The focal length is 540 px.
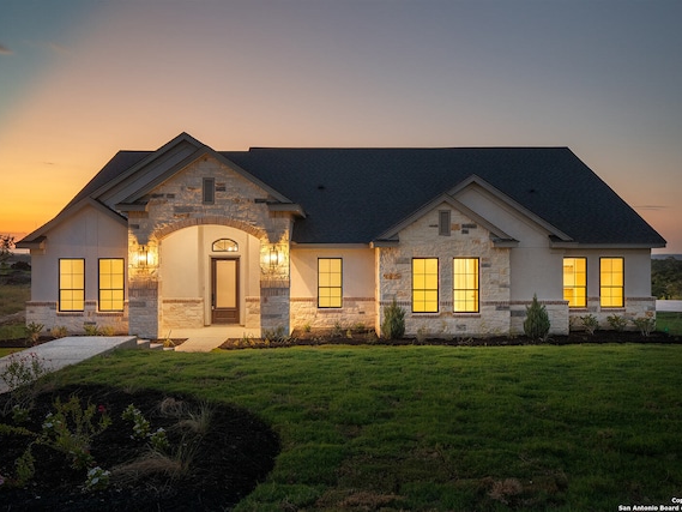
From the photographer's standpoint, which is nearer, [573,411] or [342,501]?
[342,501]

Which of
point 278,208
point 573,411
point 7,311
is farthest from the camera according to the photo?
point 7,311

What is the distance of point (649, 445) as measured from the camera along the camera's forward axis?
685 cm

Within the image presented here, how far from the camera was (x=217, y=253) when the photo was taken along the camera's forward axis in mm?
19969

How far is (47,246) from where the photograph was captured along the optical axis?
18.1 metres

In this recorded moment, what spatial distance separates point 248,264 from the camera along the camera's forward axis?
1983 centimetres

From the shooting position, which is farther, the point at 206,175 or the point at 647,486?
the point at 206,175

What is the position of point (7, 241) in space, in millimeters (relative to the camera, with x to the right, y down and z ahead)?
(-32384, -1400, 52797)

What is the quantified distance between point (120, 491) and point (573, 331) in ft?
55.4

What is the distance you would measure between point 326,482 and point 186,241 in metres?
14.9

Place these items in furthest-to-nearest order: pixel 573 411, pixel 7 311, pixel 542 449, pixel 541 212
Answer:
pixel 7 311
pixel 541 212
pixel 573 411
pixel 542 449

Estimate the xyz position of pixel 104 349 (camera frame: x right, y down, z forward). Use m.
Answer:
(-5.94, 2.35, 13.67)

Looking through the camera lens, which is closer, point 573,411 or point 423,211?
point 573,411

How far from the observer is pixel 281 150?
2371 centimetres

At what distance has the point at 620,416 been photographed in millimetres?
8092

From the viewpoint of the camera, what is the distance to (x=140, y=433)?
7007mm

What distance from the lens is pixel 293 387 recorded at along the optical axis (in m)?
9.76

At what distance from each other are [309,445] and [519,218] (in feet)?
45.3

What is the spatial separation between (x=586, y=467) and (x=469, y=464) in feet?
4.38

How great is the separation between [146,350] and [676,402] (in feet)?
39.1

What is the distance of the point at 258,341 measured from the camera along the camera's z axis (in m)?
16.4

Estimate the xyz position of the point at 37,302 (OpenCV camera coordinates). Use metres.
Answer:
(-10.10, 1.56, 18.09)

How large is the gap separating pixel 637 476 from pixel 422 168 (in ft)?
58.4
